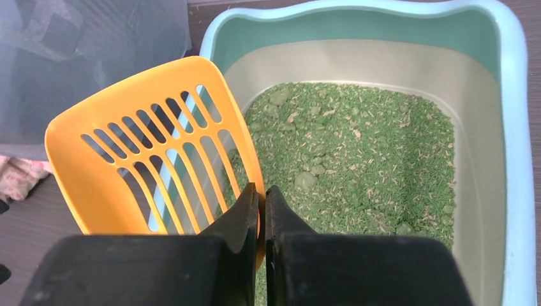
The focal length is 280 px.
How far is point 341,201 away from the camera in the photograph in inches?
13.31

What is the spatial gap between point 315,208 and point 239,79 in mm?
199

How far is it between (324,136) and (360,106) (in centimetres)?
6.5

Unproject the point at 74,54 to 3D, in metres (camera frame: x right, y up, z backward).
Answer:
(-0.142, 0.075, -0.201)

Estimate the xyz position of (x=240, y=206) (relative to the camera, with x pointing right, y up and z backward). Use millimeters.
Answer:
(-10, -20, -107)

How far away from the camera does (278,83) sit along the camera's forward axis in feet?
1.341

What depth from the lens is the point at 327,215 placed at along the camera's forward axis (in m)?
0.333

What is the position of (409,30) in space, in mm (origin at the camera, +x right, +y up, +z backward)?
(140, 124, -269)

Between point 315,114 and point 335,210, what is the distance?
0.131m

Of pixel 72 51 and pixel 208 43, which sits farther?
pixel 208 43

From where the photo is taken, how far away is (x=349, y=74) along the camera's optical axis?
14.71 inches

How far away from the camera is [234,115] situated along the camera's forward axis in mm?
133

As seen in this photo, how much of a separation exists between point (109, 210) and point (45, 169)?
1.361ft

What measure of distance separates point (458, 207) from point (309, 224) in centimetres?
16.6

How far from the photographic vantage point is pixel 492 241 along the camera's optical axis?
24.0cm

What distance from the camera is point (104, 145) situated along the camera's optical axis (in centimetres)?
14.7

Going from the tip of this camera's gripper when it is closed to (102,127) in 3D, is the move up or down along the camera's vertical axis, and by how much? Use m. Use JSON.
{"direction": "up", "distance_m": 0.033}

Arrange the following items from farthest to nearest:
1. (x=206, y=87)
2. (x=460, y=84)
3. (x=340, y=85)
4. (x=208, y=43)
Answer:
1. (x=340, y=85)
2. (x=460, y=84)
3. (x=208, y=43)
4. (x=206, y=87)

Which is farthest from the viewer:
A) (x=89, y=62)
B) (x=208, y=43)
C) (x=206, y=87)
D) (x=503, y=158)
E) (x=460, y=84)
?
(x=460, y=84)

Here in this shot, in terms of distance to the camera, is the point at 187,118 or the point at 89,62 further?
the point at 89,62

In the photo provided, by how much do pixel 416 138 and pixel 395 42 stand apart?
0.387 feet

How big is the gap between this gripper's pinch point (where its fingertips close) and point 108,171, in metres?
0.090

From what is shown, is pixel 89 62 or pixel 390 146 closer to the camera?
pixel 89 62

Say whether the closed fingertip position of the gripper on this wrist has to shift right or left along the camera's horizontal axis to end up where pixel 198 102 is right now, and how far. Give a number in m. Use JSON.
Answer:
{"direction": "left", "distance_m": 0.031}

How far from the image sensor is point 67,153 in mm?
141

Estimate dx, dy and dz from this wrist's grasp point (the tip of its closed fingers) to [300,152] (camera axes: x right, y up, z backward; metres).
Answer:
(0.048, 0.024, -0.218)

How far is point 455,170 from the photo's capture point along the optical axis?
31.7cm
